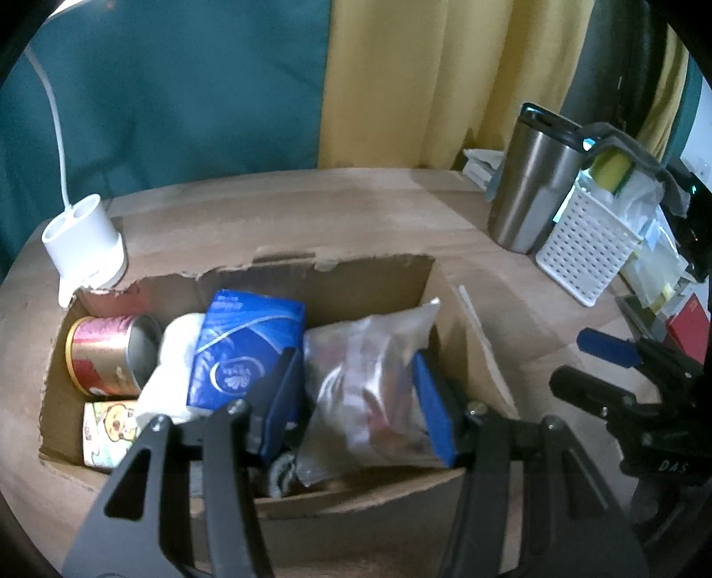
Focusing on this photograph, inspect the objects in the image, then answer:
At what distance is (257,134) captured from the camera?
0.32 m

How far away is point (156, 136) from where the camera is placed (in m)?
0.26

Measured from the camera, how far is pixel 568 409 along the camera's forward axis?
0.537 ft

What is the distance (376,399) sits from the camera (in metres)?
0.09

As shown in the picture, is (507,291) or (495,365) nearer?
(495,365)

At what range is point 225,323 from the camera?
0.13m

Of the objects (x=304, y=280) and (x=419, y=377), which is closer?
(x=419, y=377)

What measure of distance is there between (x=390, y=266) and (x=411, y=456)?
0.355 ft

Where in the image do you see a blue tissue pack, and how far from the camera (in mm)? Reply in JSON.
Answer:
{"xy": [245, 347], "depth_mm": 125}

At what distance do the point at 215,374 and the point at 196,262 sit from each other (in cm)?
16.8

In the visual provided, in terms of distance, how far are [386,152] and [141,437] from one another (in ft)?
1.42

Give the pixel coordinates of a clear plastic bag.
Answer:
(365, 383)

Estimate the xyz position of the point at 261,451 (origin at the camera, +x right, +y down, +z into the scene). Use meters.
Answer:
(-0.026, 0.045, 0.062)

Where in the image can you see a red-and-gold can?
(107, 356)

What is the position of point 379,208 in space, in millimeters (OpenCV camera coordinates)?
(31, -97, 324)

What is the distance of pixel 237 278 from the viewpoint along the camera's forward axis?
146 millimetres

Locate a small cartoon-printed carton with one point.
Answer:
(109,431)

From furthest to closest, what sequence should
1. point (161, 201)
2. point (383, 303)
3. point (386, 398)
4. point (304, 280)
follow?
point (161, 201) → point (383, 303) → point (304, 280) → point (386, 398)

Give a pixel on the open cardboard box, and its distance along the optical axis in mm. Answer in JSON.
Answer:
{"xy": [450, 285], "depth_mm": 153}

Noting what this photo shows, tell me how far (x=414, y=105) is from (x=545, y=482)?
413 millimetres

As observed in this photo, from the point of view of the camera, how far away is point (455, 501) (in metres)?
0.12

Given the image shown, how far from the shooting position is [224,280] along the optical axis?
144 millimetres
